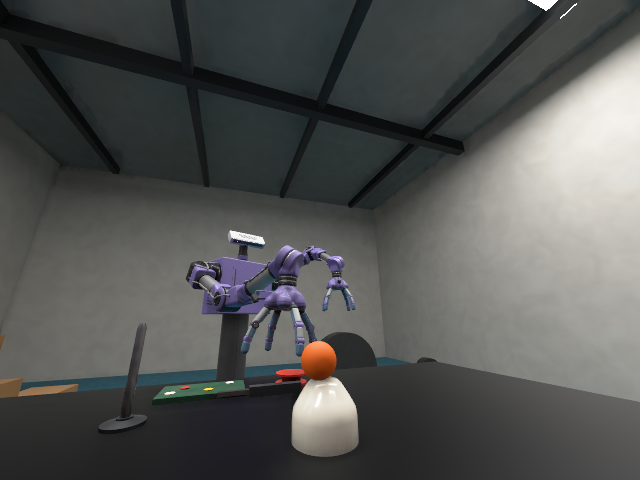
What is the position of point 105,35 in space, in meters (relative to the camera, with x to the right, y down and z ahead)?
(-2.845, -2.713, 3.298)

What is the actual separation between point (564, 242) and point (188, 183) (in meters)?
8.015

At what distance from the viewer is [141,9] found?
3028 mm

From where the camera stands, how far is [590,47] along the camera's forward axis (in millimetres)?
3477

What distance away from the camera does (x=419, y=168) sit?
6.328 meters

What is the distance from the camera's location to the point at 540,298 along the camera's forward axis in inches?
148.57

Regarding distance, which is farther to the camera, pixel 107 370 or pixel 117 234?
pixel 117 234

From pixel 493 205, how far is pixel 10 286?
374.48 inches

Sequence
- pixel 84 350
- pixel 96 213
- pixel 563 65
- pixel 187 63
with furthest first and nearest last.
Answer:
pixel 96 213 → pixel 84 350 → pixel 563 65 → pixel 187 63

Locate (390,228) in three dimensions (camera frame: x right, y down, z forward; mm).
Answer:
(2164, -353, 7631)

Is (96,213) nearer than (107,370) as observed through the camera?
No

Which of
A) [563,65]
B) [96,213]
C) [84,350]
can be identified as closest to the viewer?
[563,65]

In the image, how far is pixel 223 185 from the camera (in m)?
7.001

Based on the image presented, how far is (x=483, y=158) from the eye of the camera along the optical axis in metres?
4.878

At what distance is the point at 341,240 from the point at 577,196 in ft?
17.602

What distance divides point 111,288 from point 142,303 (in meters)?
0.729

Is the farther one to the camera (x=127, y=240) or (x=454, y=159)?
(x=127, y=240)

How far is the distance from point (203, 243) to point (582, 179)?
742.8cm

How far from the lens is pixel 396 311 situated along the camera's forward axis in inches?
275.61

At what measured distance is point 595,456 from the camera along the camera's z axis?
0.329 m

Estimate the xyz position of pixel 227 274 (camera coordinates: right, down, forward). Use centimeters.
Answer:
(-50.7, 18.9, 136.1)

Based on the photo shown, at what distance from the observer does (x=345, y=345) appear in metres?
3.366

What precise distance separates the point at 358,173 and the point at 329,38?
11.183 feet
